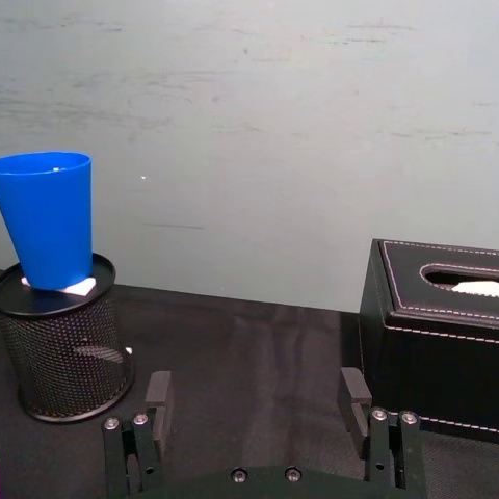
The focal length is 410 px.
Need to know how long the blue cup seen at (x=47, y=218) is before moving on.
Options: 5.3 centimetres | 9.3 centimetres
9.3 centimetres

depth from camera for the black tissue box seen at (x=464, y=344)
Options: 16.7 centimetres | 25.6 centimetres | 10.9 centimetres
25.6 centimetres

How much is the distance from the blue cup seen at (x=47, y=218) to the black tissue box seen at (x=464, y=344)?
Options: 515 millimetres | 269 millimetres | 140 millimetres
269 millimetres

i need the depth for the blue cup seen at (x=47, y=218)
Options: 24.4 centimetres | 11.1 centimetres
24.4 centimetres

